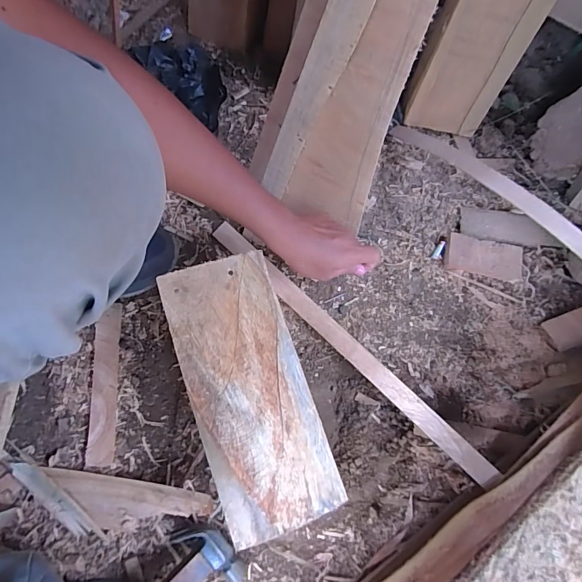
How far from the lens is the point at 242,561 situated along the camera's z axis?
1.546ft

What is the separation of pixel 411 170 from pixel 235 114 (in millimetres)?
298

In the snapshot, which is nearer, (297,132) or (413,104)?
(297,132)

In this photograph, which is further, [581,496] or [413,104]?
[413,104]

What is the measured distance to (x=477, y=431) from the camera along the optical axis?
1.674 feet

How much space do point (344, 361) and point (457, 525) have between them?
0.226 m

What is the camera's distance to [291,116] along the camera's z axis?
1.459 ft

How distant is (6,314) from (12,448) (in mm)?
469

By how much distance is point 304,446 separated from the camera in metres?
0.386

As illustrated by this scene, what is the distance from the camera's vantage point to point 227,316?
1.359 feet

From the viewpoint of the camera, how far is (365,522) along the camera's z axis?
1.595ft

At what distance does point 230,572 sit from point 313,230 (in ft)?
1.356

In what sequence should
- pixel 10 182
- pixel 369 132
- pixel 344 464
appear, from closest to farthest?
pixel 10 182 → pixel 369 132 → pixel 344 464

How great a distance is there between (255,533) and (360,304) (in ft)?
1.034

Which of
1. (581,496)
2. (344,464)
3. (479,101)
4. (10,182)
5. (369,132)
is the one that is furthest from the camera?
(479,101)

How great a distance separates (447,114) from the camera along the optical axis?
0.606m

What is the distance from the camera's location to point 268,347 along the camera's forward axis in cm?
40.9

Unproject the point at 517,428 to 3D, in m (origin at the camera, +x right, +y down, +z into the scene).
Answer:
(0.294, 0.178, 0.512)

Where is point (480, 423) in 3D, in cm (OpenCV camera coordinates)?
(24.8, 17.4, 51.5)

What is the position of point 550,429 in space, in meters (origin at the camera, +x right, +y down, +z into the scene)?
(0.313, 0.167, 0.474)

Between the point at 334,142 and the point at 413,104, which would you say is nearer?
the point at 334,142

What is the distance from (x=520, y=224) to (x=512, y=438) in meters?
0.310

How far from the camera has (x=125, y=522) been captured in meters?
0.469
